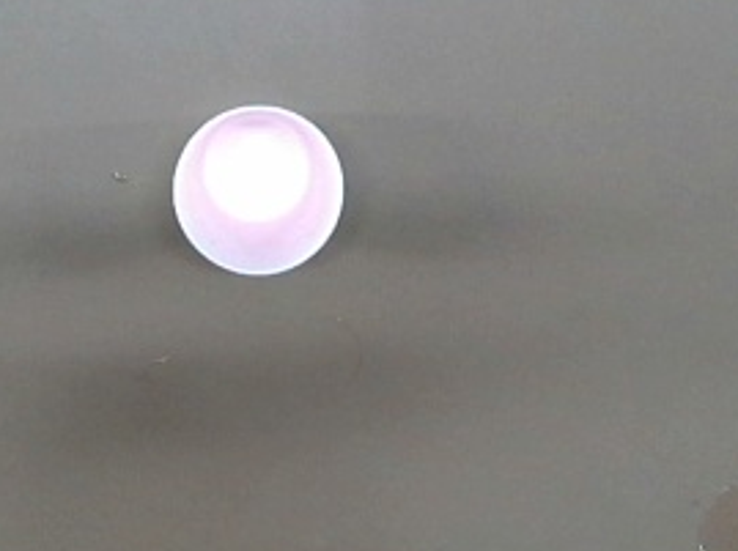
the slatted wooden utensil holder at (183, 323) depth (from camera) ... not in this picture
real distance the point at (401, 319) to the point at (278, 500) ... 12 centimeters
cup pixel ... (259, 190)
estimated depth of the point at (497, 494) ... 61 centimeters
